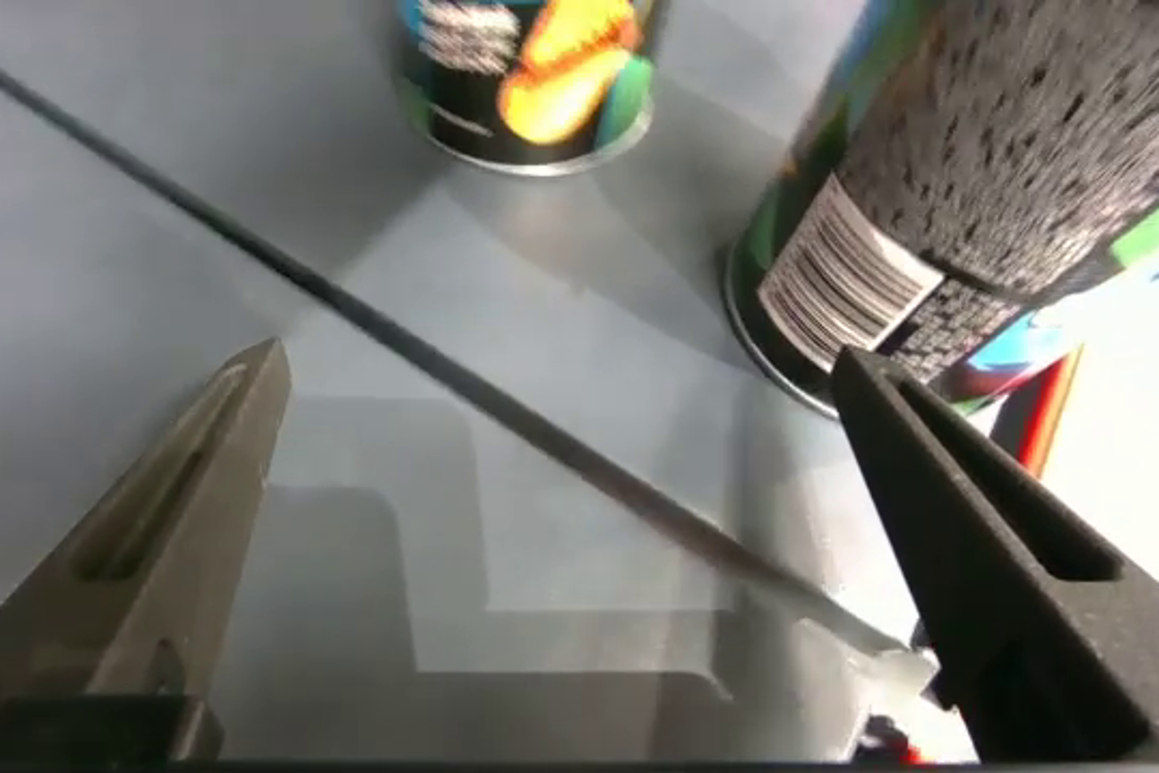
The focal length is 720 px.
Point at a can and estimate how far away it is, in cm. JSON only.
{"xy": [524, 84], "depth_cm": 16.0}
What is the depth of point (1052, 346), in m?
0.117
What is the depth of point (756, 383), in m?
0.150
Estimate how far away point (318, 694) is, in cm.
11.8
